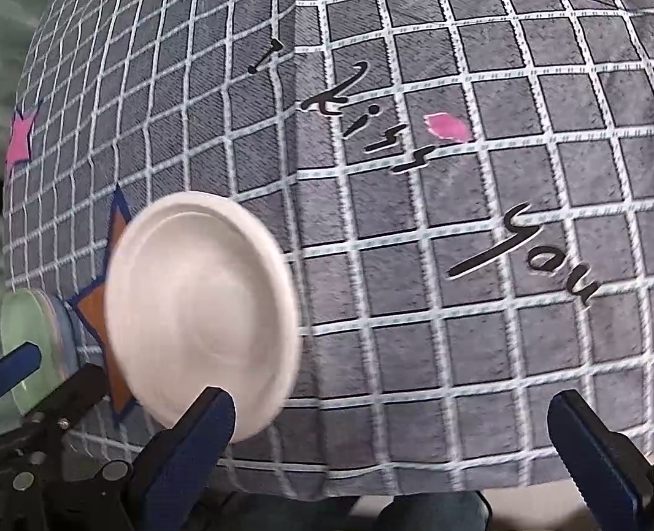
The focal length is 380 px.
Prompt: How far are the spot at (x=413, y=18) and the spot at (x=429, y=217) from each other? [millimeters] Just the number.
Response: 128

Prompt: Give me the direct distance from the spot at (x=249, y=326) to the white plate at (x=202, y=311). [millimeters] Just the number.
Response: 36

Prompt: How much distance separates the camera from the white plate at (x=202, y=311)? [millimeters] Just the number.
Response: 229

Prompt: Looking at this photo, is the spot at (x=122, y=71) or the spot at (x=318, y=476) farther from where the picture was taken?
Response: spot at (x=122, y=71)

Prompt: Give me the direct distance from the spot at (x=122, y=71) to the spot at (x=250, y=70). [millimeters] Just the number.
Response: 152

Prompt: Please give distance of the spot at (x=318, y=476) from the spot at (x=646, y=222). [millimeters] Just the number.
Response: 251

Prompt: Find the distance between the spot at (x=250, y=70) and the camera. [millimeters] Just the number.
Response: 229

